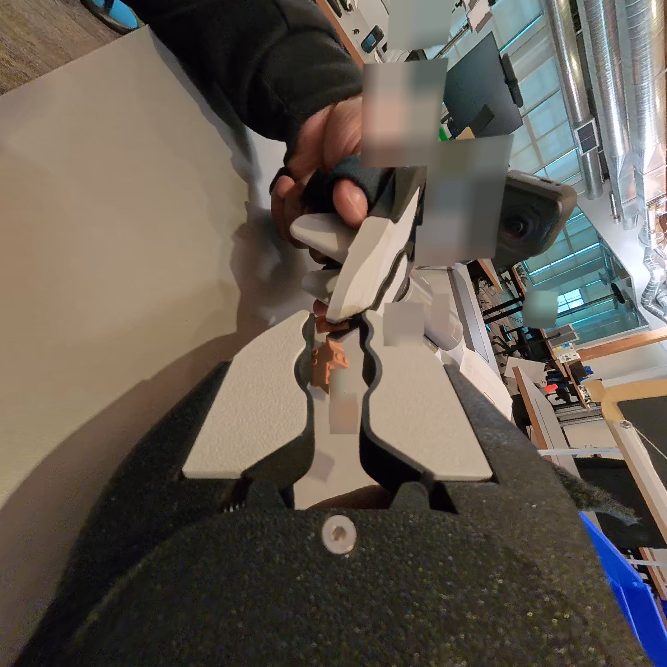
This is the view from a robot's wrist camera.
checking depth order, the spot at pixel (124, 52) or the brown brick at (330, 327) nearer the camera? brown brick at (330, 327)
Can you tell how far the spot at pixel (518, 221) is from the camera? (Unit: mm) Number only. 182
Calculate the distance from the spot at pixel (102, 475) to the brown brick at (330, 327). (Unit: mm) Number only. 107
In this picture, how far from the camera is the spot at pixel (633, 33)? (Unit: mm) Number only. 3245
